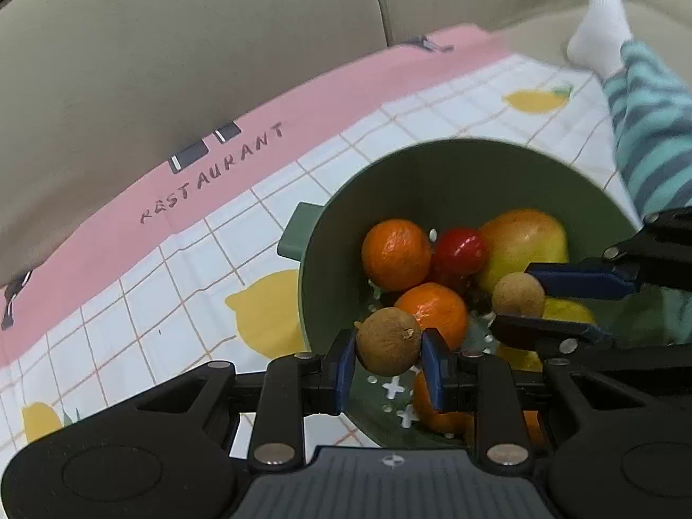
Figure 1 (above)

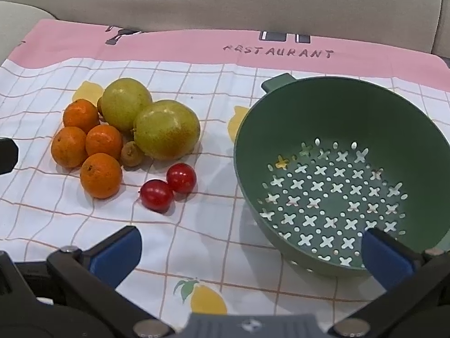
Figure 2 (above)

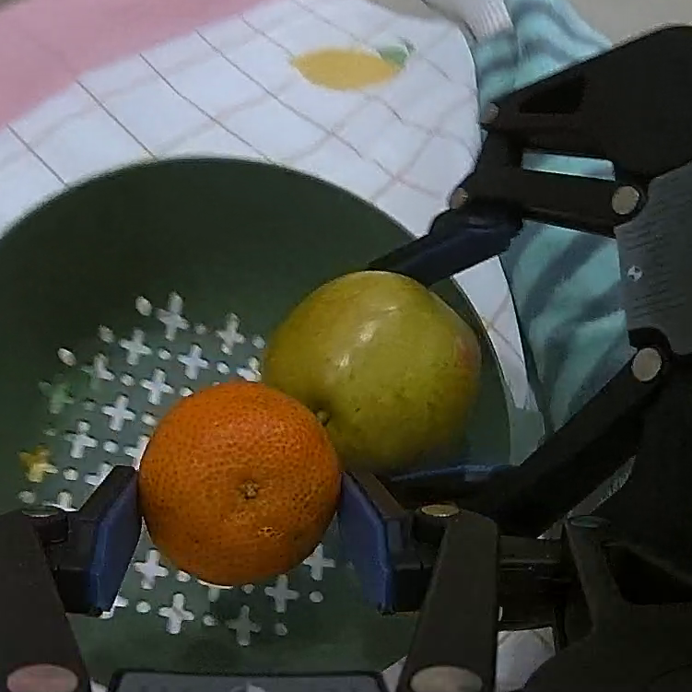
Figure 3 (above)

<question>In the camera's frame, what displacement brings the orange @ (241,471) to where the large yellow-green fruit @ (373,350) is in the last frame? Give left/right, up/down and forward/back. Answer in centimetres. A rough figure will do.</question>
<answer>3 right, 2 up and 4 forward</answer>
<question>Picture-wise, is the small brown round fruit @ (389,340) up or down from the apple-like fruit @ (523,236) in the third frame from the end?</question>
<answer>down</answer>
